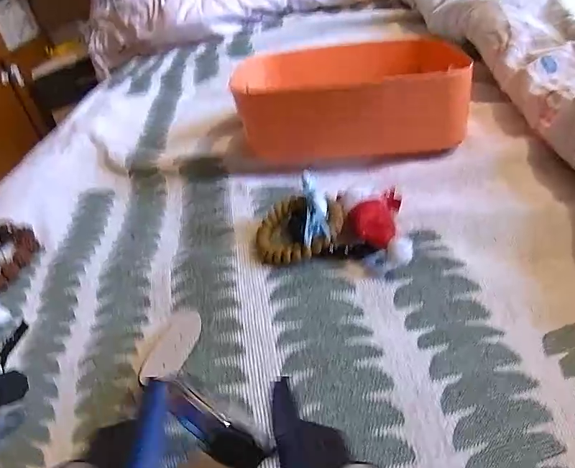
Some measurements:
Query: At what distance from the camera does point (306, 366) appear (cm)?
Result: approximately 19.7 cm
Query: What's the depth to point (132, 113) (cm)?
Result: approximately 60.7 cm
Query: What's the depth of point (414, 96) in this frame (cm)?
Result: approximately 30.8 cm
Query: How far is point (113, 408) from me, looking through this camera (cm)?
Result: approximately 21.0 cm
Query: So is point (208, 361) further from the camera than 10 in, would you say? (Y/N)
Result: N
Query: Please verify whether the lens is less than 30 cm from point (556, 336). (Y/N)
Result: Y
